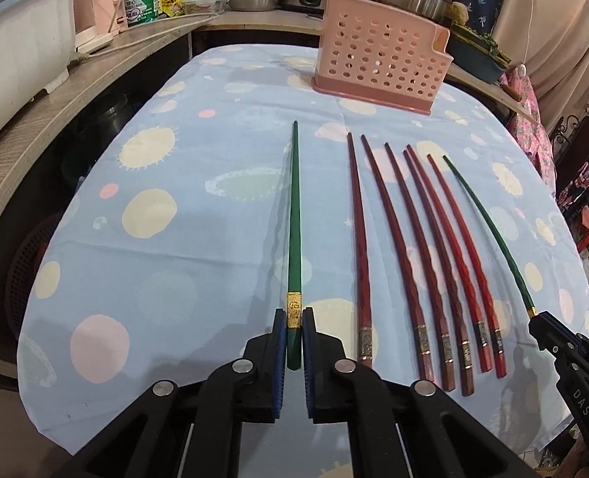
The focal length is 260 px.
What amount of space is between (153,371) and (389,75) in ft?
1.317

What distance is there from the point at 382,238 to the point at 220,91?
10.77 inches

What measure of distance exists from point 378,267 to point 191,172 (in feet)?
0.552

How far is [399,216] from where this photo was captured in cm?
20.2

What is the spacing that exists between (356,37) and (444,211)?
236 millimetres

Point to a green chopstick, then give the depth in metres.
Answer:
(294, 227), 0.172 metres

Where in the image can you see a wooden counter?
[40, 114]

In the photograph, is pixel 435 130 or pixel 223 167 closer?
pixel 223 167

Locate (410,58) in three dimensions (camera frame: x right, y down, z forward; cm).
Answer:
(15.2, -23.9, 25.5)

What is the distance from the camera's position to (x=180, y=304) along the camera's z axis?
0.146m

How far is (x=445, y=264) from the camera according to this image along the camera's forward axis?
179mm

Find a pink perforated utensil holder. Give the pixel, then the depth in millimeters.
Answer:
[382, 63], 267 millimeters

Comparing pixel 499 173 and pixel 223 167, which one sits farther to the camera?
pixel 499 173

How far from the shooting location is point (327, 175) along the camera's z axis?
218 millimetres

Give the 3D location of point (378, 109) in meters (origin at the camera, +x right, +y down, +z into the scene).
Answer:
(0.111, -0.173, 0.302)

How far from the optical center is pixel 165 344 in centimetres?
13.0

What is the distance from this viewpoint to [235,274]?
16.1 cm

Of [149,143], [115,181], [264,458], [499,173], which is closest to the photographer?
[264,458]

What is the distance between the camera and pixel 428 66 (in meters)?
0.262

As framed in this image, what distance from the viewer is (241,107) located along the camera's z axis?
10.62 inches
